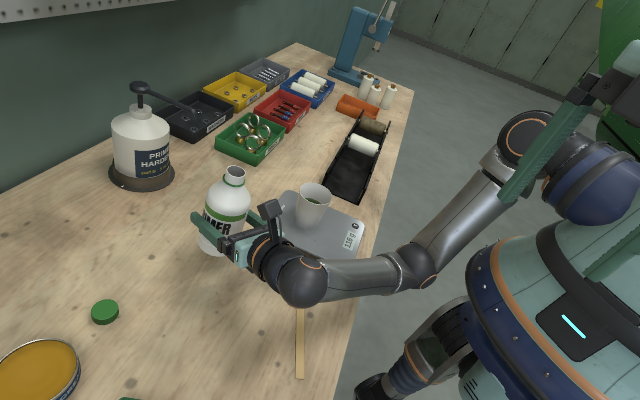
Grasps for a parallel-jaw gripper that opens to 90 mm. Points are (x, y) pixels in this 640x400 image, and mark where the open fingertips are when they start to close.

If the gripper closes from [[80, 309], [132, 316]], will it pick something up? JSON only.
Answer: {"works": true}

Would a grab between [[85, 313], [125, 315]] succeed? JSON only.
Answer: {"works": true}

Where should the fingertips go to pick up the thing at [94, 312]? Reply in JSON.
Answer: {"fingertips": [[82, 320], [127, 308]]}

